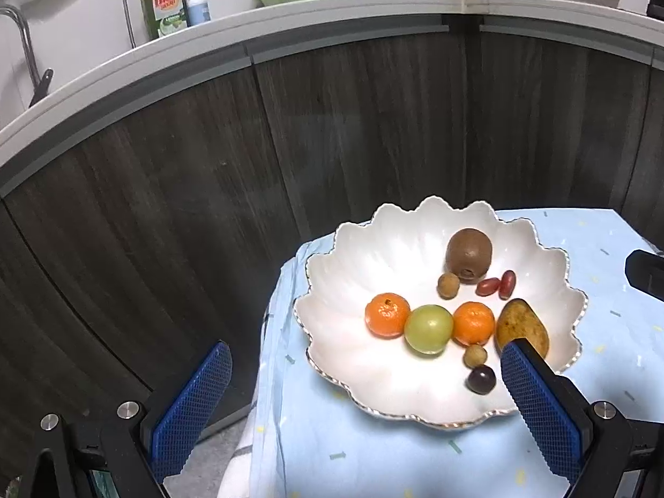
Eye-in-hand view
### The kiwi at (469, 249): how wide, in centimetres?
~5.5 cm

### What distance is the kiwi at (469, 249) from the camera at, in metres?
~0.357 m

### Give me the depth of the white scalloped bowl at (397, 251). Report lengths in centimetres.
~40.6 cm

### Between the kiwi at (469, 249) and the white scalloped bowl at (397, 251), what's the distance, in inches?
~3.6 in

